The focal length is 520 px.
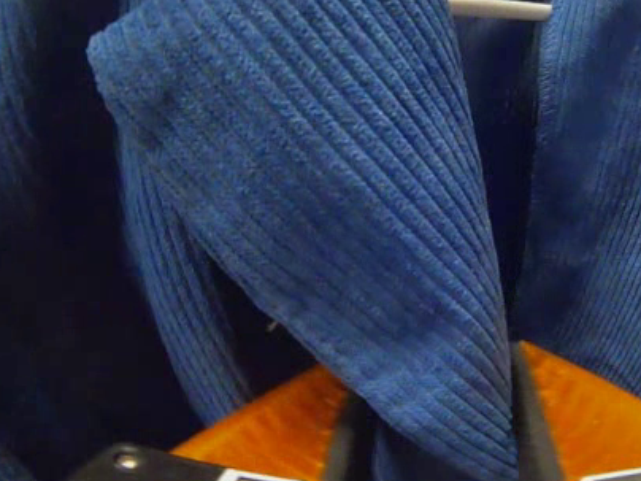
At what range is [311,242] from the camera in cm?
8.8

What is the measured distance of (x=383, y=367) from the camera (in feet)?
0.325

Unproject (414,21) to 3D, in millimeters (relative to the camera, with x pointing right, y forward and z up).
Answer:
(16, 79, 43)

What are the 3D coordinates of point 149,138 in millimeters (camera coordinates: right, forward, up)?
(-29, 80, 17)

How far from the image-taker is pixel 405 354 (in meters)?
0.098

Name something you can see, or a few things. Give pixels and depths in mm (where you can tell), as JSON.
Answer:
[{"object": "blue corduroy jacket", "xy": [318, 113], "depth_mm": 77}, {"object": "white hanger", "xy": [497, 7]}]

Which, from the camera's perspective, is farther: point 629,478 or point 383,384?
point 383,384

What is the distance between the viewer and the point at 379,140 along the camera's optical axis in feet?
0.266

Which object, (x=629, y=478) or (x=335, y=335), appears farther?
(x=335, y=335)

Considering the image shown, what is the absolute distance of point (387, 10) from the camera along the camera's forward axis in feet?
0.250

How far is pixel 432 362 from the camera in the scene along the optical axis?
9.7 centimetres

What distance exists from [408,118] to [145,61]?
1.79 inches

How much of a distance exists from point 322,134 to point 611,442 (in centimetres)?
8.7

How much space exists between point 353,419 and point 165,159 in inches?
2.89

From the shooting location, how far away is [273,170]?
81 mm

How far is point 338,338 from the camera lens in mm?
97
